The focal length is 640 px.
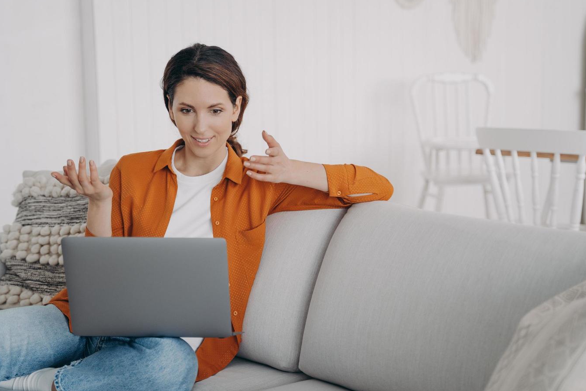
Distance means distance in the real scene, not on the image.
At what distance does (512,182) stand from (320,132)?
1411 mm

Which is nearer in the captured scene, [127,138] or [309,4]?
[127,138]

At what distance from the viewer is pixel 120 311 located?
4.08 feet

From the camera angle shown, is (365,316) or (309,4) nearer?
(365,316)

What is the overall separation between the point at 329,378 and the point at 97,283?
527 mm

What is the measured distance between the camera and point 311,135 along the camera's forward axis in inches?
144

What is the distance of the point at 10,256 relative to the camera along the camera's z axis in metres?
1.89

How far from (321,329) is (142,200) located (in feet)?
1.75

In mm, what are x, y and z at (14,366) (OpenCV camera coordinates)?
(-570, 350, 1312)

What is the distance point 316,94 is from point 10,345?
2.58 meters

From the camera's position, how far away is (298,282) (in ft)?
4.93

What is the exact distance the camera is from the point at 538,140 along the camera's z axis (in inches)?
89.8

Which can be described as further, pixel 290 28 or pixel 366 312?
pixel 290 28

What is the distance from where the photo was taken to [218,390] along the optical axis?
4.53ft

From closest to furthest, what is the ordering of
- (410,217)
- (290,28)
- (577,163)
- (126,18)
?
1. (410,217)
2. (577,163)
3. (126,18)
4. (290,28)

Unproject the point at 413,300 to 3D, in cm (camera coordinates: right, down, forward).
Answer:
(24, 21, 127)

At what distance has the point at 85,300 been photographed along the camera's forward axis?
49.4 inches

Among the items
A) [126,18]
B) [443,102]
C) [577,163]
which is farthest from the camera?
[443,102]

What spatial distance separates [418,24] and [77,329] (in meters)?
3.32

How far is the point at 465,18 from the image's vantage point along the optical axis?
4252mm

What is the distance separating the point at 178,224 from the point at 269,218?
24 cm

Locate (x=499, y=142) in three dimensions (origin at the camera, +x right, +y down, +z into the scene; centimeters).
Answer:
(77, -20, 240)

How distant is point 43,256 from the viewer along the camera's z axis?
1839 mm
